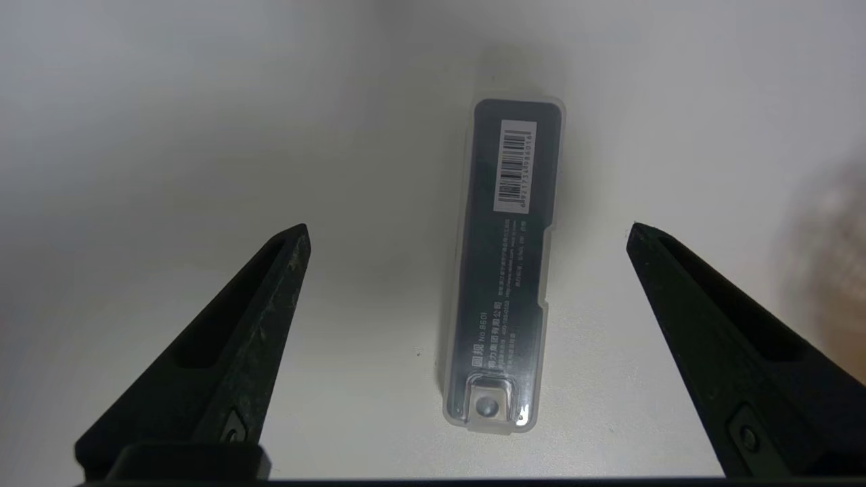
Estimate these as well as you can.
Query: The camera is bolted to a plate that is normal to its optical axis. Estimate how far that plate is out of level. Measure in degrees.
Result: 4
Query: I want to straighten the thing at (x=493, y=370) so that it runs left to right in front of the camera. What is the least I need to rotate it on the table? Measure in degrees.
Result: 85
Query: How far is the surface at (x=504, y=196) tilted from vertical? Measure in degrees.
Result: 88
